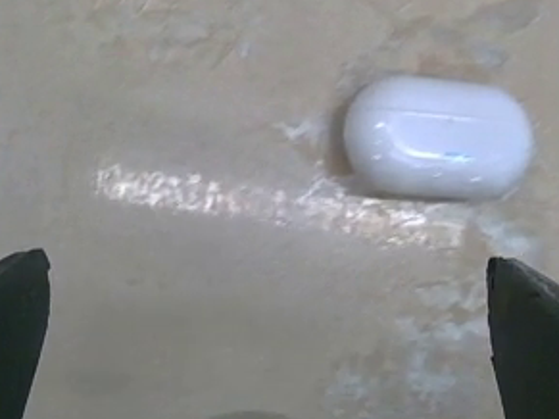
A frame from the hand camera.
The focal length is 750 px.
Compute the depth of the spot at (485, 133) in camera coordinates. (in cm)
around 24.4 cm
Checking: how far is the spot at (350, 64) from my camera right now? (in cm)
around 26.0 cm
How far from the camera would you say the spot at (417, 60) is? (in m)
around 0.267 m
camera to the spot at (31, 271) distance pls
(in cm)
around 14.1 cm
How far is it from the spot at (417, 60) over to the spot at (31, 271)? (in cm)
around 17.1 cm
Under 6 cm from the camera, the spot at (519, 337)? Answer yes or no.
no
